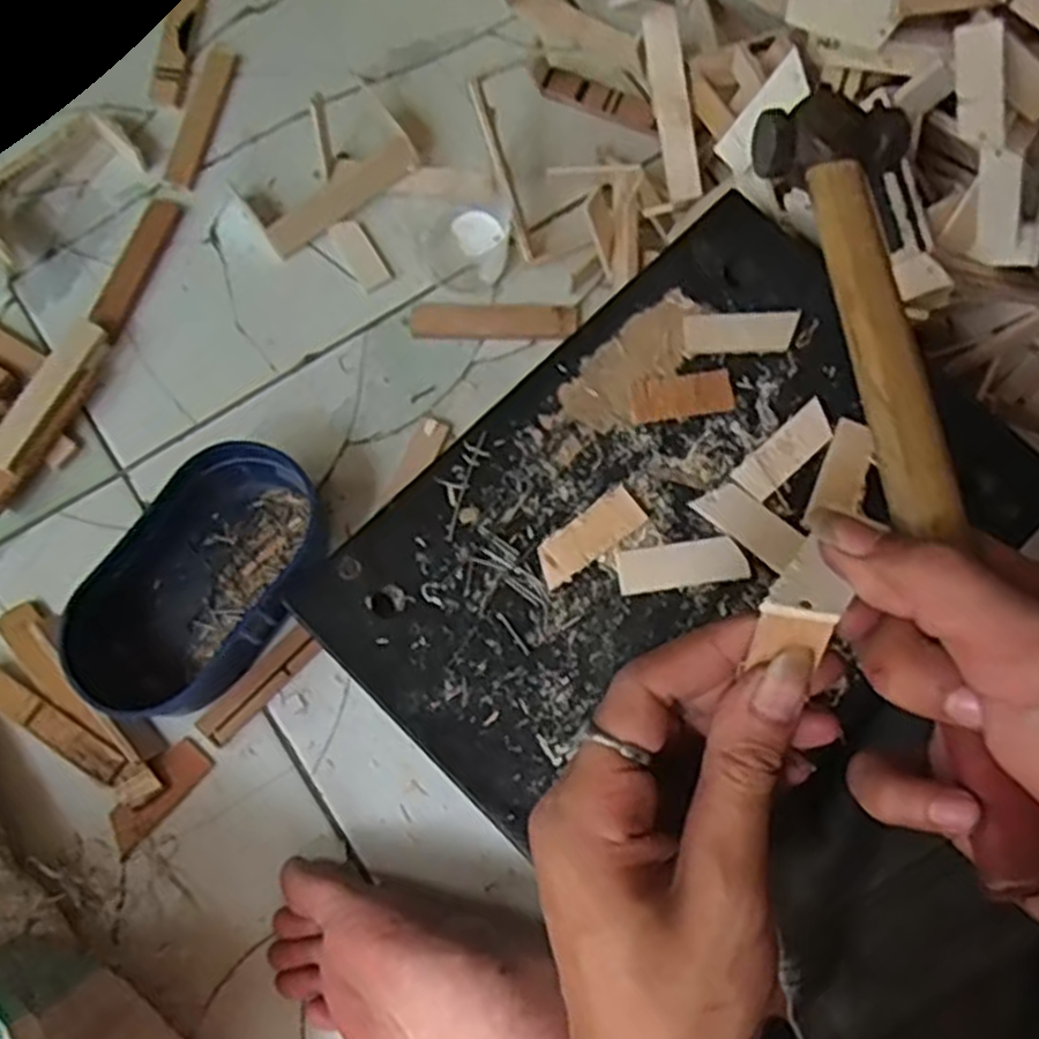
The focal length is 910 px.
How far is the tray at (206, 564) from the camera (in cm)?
49.1
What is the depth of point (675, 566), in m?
0.378
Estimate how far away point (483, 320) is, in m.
0.537
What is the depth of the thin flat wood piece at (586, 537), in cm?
38.1
